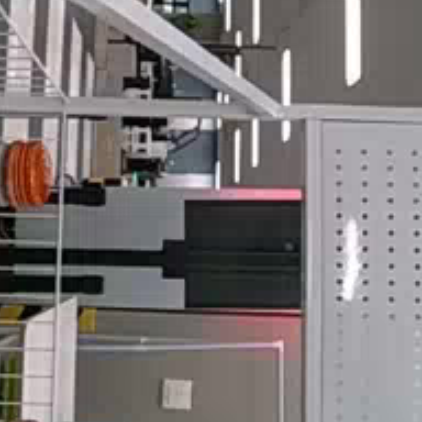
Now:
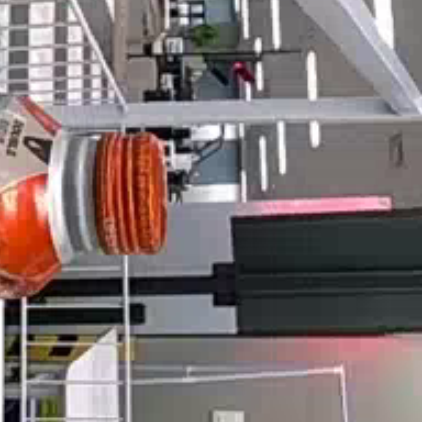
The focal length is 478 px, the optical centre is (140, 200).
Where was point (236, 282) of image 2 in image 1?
[183, 257]
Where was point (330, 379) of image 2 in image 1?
[270, 353]
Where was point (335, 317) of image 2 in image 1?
[269, 292]
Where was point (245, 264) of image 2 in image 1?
[194, 242]
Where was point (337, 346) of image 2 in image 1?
[276, 323]
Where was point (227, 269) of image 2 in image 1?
[175, 245]
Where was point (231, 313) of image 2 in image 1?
[180, 286]
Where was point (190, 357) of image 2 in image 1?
[144, 329]
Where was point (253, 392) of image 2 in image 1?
[201, 362]
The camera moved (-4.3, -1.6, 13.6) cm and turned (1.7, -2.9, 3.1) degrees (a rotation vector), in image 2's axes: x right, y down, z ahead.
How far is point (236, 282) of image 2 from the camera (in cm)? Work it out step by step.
Same point in image 1: (183, 257)
Lens distortion: small
With the camera's turn undone = (183, 257) rotated by (-1.7, 2.9, -3.1) degrees = (211, 269)
Disparity in x = 211 - 236 = -25 px
Pixels from centre = 211 - 140 = 71 px
Depth = (focal length × move right - pixels from centre × move ahead) / disparity = (478 × (-4.3) - 71 × 13.6) / (-25) = (-2055.4 - 965.6) / (-25) = -3021 / (-25) = 120.8 cm
